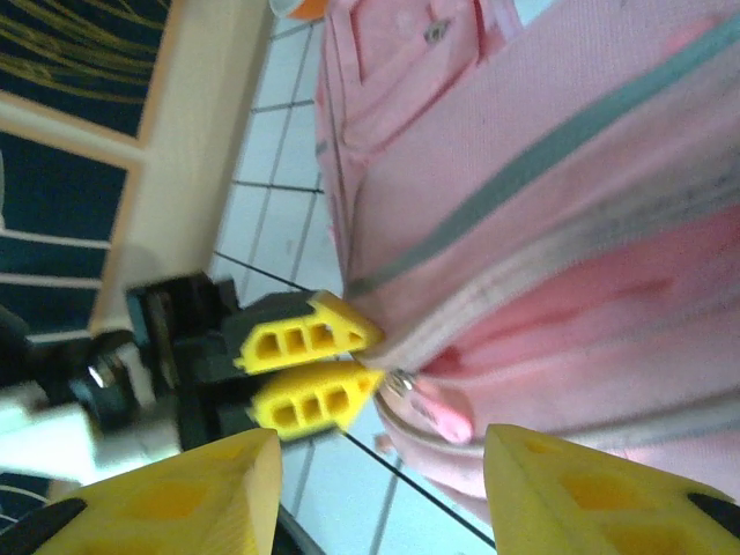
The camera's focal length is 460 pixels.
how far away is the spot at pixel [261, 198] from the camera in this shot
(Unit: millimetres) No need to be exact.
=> 556 mm
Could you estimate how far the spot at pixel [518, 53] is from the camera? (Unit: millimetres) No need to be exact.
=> 220 mm
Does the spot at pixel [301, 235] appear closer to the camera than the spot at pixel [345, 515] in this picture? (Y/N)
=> N
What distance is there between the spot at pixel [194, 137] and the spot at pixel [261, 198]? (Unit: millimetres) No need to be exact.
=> 189 mm
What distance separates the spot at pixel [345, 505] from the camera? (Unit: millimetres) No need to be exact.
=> 366 mm
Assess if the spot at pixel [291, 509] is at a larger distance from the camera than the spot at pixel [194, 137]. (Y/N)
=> N
